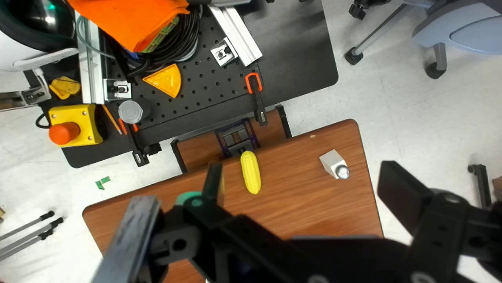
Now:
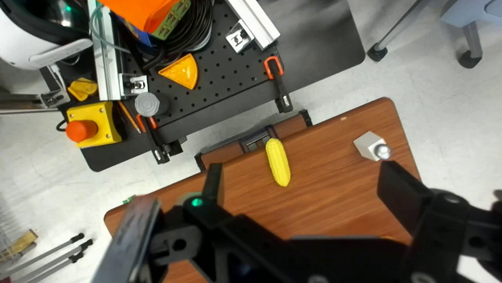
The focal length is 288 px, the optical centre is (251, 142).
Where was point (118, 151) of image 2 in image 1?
[98, 150]
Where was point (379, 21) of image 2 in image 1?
[358, 25]
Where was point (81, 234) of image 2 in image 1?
[51, 212]
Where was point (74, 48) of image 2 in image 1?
[60, 55]
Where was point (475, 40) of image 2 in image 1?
[441, 53]
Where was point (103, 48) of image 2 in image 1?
[88, 53]
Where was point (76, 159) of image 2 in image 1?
[47, 138]
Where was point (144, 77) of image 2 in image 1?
[128, 83]
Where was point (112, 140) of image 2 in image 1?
[93, 142]
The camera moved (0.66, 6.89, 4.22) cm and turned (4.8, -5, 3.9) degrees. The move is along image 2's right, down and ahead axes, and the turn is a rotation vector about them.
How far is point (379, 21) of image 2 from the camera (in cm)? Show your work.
Same point in image 1: (358, 25)
Lens distortion: small
Without the rotation = (358, 25) rotated by (-4.8, 5, -3.9) degrees = (376, 41)
Disparity in y = 41 - 21 = 20 px
Pixels from centre = 41 - 142 = -101 px
Depth = (focal length × move down - pixels from centre × move ahead) / disparity = (288 × 6.89 - (-101) × 4.22) / 20 = (1984.32 - (-426.22)) / 20 = 2410.54 / 20 = 120.5 cm
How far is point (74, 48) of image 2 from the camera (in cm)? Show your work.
Same point in image 1: (60, 55)
Lens distortion: small
Without the rotation = (60, 55) rotated by (-4.8, 5, -3.9) degrees = (93, 96)
Disparity in y = 96 - 48 = 48 px
Pixels from centre = 96 - 142 = -46 px
Depth = (focal length × move down - pixels from centre × move ahead) / disparity = (288 × 6.89 - (-46) × 4.22) / 48 = (1984.32 - (-194.12)) / 48 = 2178.44 / 48 = 45.4 cm
